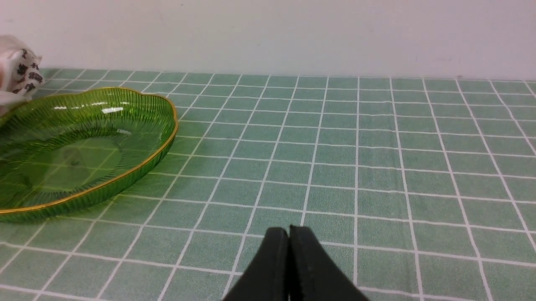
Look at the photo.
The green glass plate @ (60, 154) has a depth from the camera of 0.45 m.
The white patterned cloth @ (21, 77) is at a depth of 0.50 m.
